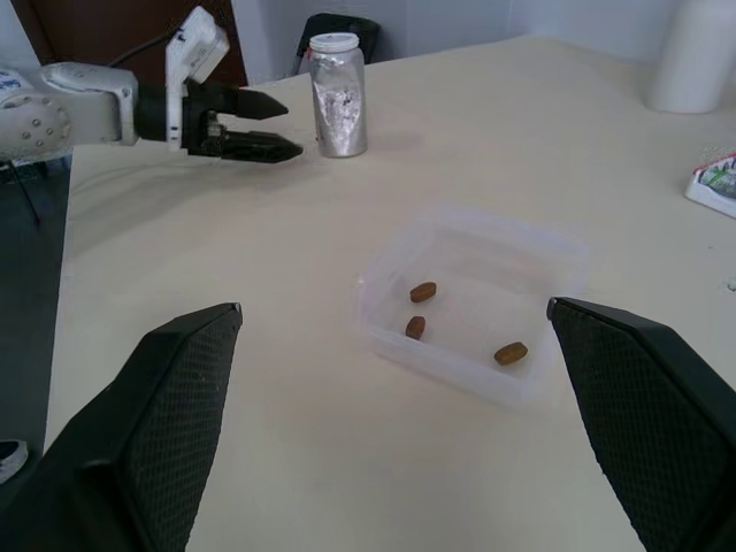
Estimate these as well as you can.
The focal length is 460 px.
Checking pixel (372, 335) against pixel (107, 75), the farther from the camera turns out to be pixel (107, 75).
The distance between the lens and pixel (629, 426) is 2.9in.
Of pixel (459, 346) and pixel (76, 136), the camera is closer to pixel (459, 346).
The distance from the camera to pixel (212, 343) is 3.2in.
